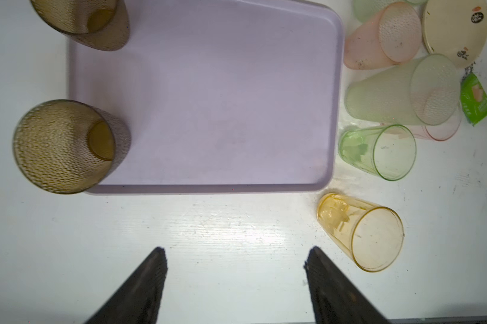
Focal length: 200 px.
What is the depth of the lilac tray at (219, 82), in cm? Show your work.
Real size ≈ 38.3 cm
Edges: (69, 79), (338, 91)
Size in the image = √((338 - 69)² + (91 - 79)²) = 269 px
Depth = focal length · real size / size in the image = 200 · 38.3 / 269 = 28.5 cm
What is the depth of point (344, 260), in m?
0.365
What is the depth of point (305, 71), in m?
0.319
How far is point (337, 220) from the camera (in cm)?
28.5
